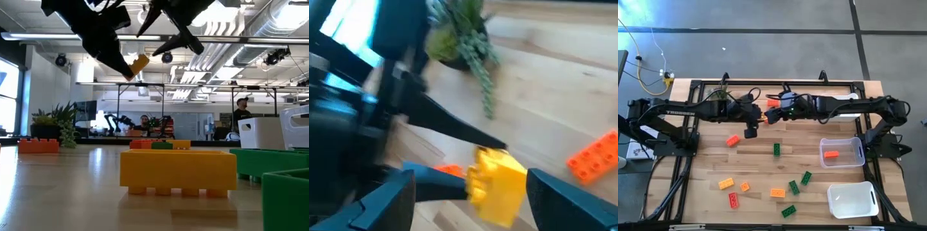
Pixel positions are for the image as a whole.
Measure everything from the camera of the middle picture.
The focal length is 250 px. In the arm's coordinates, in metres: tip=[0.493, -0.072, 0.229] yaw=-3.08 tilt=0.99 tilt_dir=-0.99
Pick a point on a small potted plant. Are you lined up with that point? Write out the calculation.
Small potted plant: pixel (464, 38)
Where the gripper would land if lowered vertically: (505, 191)
Gap right in the picture ≈ -0.096 m
Gap up in the picture ≈ 0.273 m
Picture right, in the arm's axes = (cos(yaw), sin(yaw)) = (cos(-3.08), sin(-3.08)) = (-0.998, -0.062)
Picture up, in the arm's axes = (-sin(yaw), cos(yaw)) = (0.062, -0.998)
Move = gap right × picture right + gap up × picture up = -0.096 × (-0.998, -0.062) + 0.273 × (0.062, -0.998) = (0.113, -0.267) m
Target = tip + move = (0.493, -0.072) + (0.113, -0.267) = (0.606, -0.339) m
Distance to move = √(0.113² + (-0.267)²) = 0.290 m
Lined up (within 0.02 m)? 0.290 ≥ 0.02, so no
